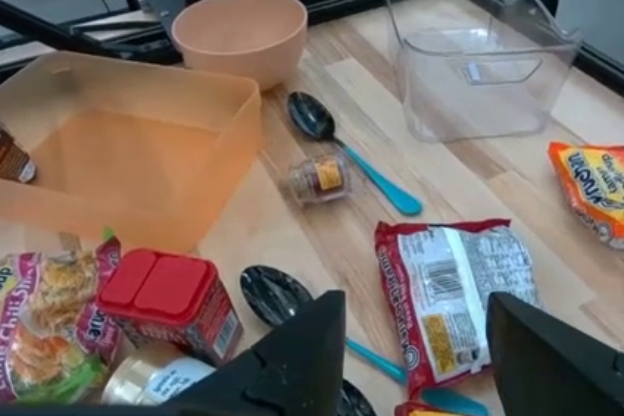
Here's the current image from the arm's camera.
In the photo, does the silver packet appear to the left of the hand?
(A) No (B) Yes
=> A
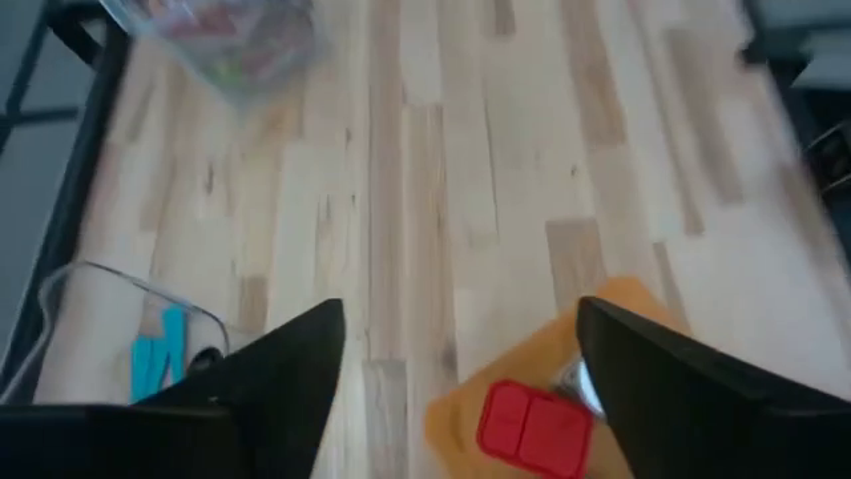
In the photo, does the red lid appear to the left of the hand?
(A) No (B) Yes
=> A
